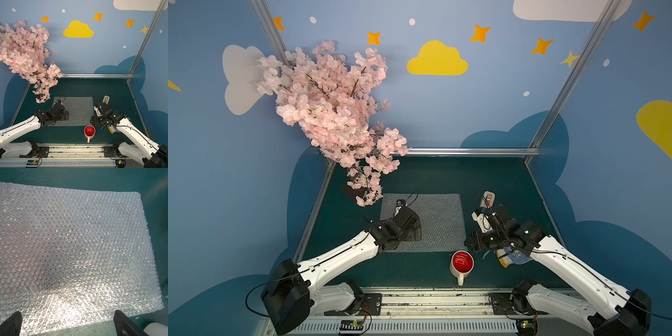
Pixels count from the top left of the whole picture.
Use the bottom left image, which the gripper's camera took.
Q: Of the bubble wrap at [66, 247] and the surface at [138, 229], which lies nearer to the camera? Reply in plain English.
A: Closer: the bubble wrap at [66, 247]
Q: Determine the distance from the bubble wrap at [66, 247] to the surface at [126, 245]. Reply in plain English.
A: The distance is about 0.152 m.
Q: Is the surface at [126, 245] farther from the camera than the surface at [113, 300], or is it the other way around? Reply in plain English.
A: My answer is the surface at [126, 245].
